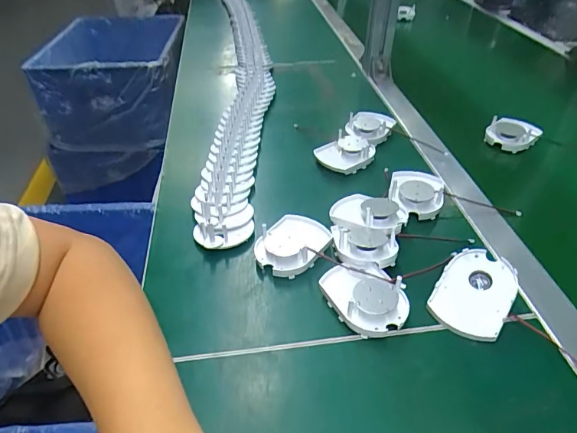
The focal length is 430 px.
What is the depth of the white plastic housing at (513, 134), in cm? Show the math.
Edges: (486, 127), (534, 143)
True span ≈ 6.9 cm
Span in the image = √((534 - 486)² + (143 - 127)²) = 51 px
Distance = focal length · true span / span in the image = 430 · 6.9 / 51 = 58.2 cm
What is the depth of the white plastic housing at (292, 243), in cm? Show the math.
Edges: (253, 245), (330, 244)
True span ≈ 7.6 cm
Span in the image = √((330 - 253)² + (245 - 244)²) = 77 px
Distance = focal length · true span / span in the image = 430 · 7.6 / 77 = 42.4 cm
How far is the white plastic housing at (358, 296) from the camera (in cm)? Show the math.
Edges: (323, 297), (407, 297)
True span ≈ 7.5 cm
Span in the image = 407 - 323 = 84 px
Distance = focal length · true span / span in the image = 430 · 7.5 / 84 = 38.4 cm
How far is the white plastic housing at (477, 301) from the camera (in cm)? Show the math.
Edges: (486, 250), (448, 329)
True span ≈ 7.6 cm
Span in the image = √((486 - 448)² + (329 - 250)²) = 88 px
Distance = focal length · true span / span in the image = 430 · 7.6 / 88 = 37.1 cm
